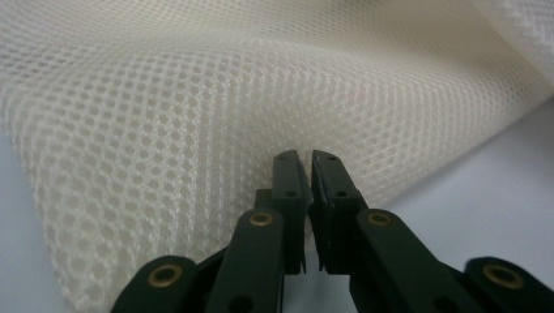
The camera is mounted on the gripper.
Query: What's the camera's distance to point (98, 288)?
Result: 3.1 in.
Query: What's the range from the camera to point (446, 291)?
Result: 1.9 in.
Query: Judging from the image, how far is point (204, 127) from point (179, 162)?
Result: 0.6 in.
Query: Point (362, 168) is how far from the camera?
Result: 4.9 in.
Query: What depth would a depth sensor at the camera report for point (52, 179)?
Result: 3.3 in.
